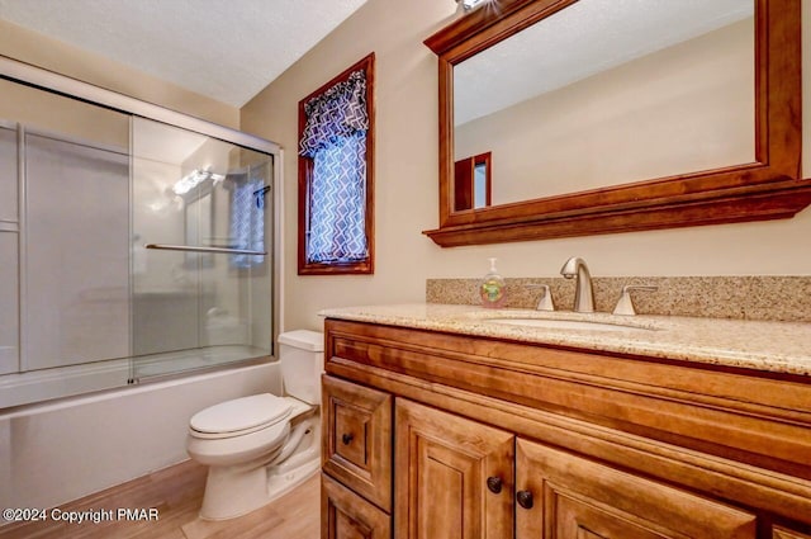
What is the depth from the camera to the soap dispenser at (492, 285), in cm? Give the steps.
Edges: (492, 257), (492, 308)
Physical span across the view ≈ 17.4 cm
Span in the image = 308 - 257 = 51 px
Focal length ≈ 340 px
Distance from the camera = focal length * physical span / span in the image = 340 * 17.4 / 51 = 116.0 cm
